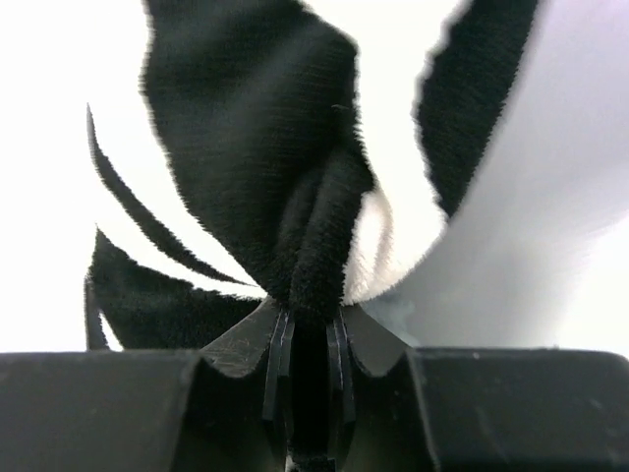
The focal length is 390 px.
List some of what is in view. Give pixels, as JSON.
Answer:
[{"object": "pillowcase", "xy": [295, 197]}]

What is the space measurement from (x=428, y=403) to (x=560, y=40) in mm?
250

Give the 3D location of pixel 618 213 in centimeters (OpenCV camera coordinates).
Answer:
(16.0, -1.1, 20.0)

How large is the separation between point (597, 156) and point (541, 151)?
0.087ft

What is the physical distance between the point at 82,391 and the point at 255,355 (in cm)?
4.5

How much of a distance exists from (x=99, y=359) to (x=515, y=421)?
3.5cm

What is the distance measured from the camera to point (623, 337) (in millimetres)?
204

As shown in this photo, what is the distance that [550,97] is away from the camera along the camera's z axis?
8.42 inches

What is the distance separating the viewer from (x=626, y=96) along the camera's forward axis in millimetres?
193

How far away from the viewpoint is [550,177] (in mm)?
217

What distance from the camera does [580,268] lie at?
0.215 metres

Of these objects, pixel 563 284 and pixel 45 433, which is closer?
pixel 45 433

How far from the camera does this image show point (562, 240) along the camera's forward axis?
0.717ft

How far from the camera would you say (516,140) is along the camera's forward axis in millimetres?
225

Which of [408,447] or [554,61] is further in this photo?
[554,61]

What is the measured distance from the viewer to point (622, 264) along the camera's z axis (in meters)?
0.202

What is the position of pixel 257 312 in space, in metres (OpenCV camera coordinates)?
(-0.015, 0.021, 0.105)

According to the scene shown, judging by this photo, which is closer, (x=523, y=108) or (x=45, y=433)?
(x=45, y=433)
